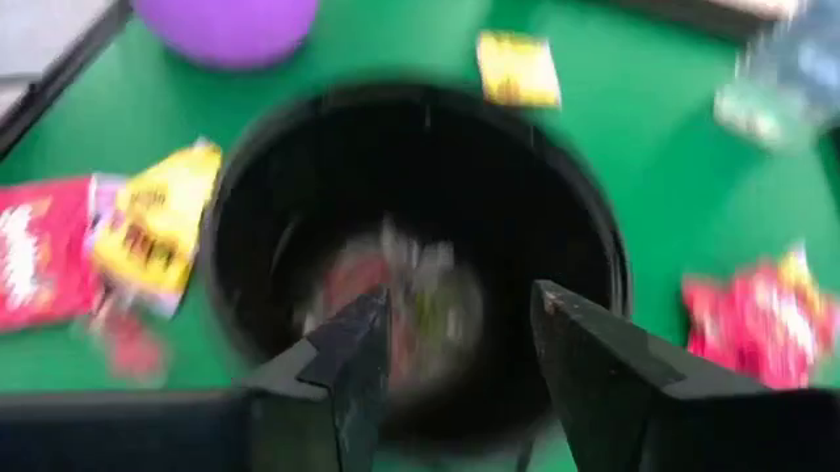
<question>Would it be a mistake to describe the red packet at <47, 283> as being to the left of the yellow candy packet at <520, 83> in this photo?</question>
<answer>no</answer>
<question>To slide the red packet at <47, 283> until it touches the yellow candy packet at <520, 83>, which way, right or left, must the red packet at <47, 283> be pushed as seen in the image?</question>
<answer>right</answer>
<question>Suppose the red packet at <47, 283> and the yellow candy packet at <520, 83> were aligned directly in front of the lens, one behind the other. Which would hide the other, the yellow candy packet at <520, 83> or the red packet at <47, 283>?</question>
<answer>the red packet</answer>
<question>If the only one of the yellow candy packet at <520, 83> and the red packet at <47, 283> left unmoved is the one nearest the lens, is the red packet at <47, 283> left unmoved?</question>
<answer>yes</answer>
